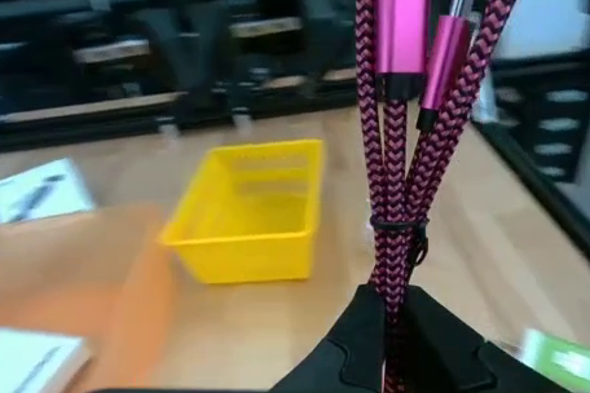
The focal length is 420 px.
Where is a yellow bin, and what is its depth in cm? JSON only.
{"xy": [264, 244], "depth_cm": 30.2}
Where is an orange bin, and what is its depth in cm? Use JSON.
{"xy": [66, 274], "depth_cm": 35.2}
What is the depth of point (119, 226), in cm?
33.2
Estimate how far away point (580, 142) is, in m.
0.676
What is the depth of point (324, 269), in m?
0.347
